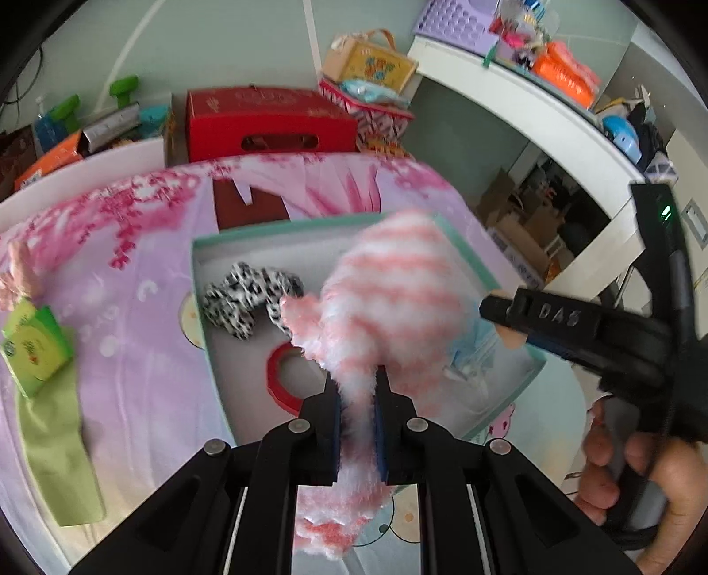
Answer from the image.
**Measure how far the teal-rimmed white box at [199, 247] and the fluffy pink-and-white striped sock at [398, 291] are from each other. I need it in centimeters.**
My estimate is 17.5 centimeters.

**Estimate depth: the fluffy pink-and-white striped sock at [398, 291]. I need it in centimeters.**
It's about 13.5 centimeters away.

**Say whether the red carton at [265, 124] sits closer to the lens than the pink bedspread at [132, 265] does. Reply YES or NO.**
NO

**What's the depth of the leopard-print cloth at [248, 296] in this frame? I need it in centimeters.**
The depth is 16.9 centimeters.

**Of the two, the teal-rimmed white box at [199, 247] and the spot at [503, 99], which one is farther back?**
The farther one is the spot at [503, 99].

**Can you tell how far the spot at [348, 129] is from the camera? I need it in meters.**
I'd say 0.471 meters.

